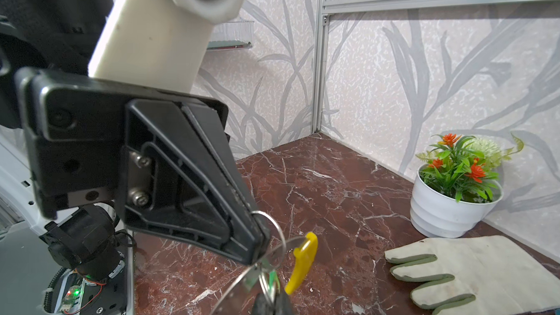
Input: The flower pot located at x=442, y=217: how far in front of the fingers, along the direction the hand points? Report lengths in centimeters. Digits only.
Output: 26.1
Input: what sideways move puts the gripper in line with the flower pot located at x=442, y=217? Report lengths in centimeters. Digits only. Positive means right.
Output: 33.0
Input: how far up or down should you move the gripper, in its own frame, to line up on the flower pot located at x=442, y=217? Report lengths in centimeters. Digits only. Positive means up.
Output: -14.6
